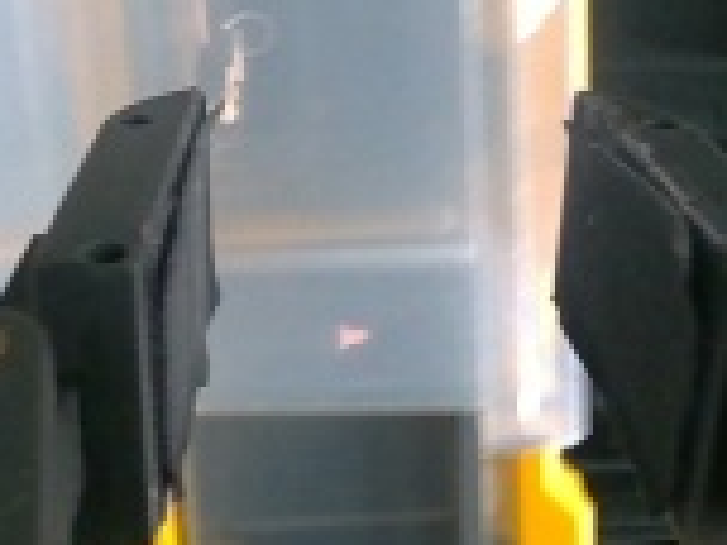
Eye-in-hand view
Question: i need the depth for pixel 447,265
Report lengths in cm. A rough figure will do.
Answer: Approximately 24 centimeters.

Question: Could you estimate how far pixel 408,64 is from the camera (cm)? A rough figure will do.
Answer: I'd estimate 22 centimeters.

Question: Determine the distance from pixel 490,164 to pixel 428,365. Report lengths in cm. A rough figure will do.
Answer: Best guess: 5 centimeters.

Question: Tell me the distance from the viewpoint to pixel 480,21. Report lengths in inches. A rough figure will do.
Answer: 9 inches or so.

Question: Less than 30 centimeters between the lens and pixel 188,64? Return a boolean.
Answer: true

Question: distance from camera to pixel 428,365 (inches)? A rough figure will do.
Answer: Pixel 428,365 sits about 10 inches away.

